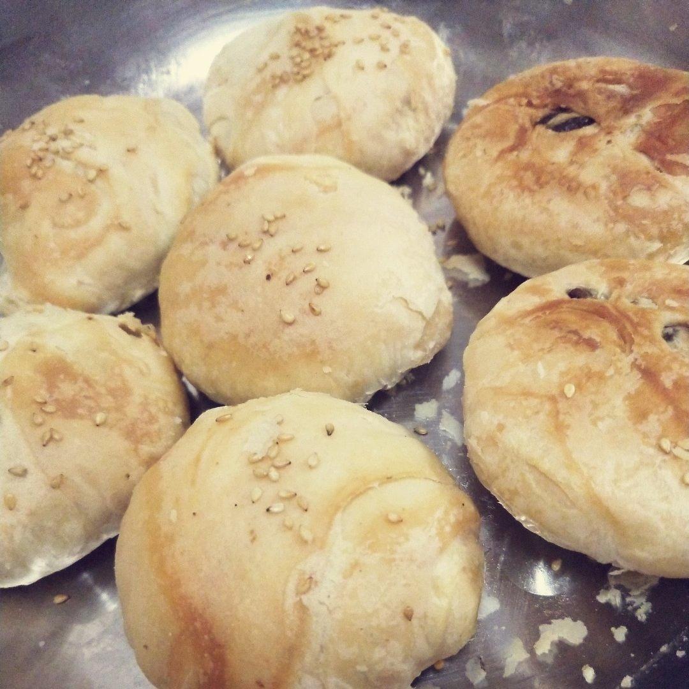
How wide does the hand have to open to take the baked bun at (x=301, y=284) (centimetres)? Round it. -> Maybe 6 centimetres.
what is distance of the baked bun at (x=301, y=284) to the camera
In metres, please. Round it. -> The baked bun at (x=301, y=284) sits about 0.21 metres away.
